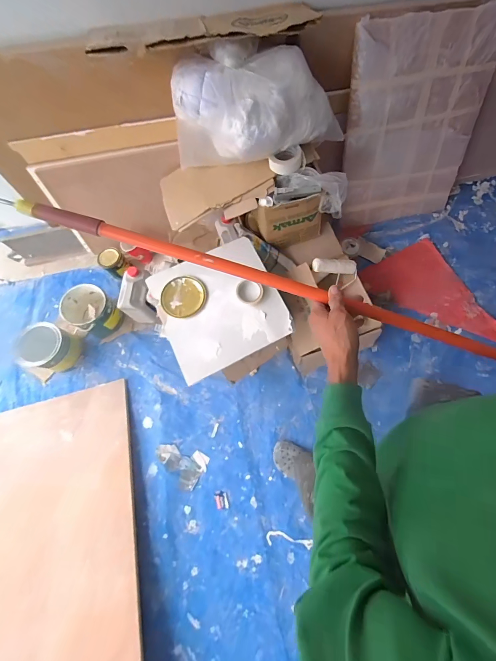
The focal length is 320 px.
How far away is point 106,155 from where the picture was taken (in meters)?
1.228

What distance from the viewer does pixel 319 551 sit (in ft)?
1.127

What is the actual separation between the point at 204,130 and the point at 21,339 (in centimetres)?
99.5

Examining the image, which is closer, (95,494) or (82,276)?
(95,494)

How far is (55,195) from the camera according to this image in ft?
4.284

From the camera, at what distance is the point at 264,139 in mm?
909

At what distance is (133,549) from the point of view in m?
1.287

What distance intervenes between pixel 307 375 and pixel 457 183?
4.659ft

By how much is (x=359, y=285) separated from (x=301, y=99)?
29.21 inches

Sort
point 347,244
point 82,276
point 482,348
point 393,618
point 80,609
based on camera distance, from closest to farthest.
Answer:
point 393,618
point 482,348
point 80,609
point 347,244
point 82,276

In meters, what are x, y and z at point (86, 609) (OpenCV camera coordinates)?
(-0.483, 0.837, 1.191)

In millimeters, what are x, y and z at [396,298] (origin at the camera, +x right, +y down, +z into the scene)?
(720, -164, 1487)

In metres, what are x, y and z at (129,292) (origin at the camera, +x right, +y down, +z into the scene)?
(-0.456, -0.164, 1.324)

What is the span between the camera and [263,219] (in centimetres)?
114.1

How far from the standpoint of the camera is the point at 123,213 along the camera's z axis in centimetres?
144.1

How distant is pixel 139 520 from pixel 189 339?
27.65 inches

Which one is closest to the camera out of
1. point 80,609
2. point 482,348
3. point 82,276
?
point 482,348

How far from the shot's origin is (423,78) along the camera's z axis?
1.077 metres

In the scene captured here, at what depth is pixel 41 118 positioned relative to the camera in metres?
1.069

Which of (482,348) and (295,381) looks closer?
(482,348)

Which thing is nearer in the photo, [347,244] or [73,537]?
[73,537]

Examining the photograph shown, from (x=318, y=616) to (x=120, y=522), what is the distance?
1.204 metres

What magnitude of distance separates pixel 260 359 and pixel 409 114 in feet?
3.903
